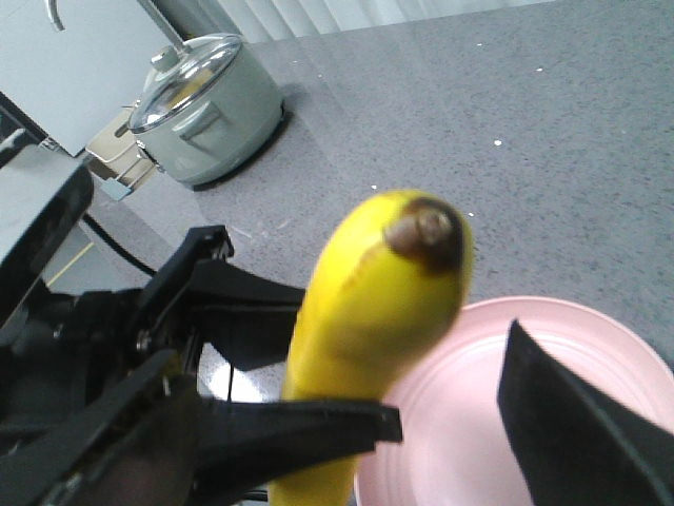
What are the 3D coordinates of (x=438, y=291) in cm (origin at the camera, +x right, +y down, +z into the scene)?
(2.3, 1.1, 11.1)

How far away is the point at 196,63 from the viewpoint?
851mm

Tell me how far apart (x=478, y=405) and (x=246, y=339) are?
0.628 ft

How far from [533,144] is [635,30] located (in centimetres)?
17.0

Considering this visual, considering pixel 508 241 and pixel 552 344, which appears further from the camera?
pixel 508 241

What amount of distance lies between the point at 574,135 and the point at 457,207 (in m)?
0.122

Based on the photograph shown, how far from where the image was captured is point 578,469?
0.267 feet

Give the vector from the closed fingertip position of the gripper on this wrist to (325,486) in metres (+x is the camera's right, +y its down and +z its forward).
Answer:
(-0.006, 0.054, 0.067)

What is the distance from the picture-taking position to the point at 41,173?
17.7cm

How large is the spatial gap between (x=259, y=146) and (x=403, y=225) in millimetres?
760

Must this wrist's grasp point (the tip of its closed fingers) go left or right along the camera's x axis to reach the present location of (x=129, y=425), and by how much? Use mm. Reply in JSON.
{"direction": "left", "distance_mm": 36}

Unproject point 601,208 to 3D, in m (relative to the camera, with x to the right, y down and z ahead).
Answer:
(0.209, -0.025, 0.408)

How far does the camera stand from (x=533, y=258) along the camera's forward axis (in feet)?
1.349

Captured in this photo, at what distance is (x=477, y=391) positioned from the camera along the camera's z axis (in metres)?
0.356

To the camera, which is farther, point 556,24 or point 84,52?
point 84,52

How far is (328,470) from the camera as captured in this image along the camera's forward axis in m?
0.180

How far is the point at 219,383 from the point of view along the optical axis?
513mm

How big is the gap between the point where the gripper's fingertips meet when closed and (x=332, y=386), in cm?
4.7

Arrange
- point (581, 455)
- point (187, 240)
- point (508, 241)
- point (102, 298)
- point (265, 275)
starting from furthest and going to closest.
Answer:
point (265, 275), point (508, 241), point (187, 240), point (102, 298), point (581, 455)

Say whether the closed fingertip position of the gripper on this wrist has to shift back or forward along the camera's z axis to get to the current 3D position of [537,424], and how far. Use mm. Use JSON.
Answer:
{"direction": "back", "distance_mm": 21}

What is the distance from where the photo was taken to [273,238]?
25.48 inches

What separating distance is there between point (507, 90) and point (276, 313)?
47.3 cm

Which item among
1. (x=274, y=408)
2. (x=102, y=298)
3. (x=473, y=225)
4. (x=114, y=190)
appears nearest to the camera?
(x=274, y=408)

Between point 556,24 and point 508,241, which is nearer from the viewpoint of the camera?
point 508,241

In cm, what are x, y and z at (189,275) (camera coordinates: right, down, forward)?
(-6.3, 1.5, 22.6)

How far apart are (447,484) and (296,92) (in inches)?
29.71

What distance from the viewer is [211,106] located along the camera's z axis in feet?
2.529
